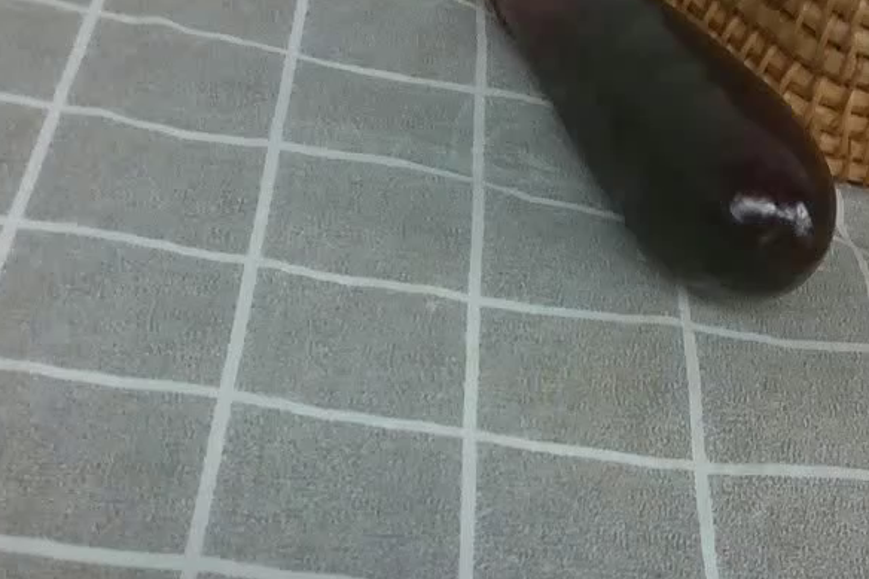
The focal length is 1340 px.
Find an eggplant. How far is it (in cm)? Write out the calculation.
Pixel: (694, 145)
Edges: (564, 127), (705, 33)
Apparent size = sqrt((705 - 564)**2 + (127 - 33)**2) = 169 px
Actual size ~ 4.0 cm
Distance from the camera = focal length * actual size / apparent size = 1340 * 4.0 / 169 = 31.7 cm
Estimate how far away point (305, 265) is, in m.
0.297
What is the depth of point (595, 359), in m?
0.300
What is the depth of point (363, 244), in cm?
30.7
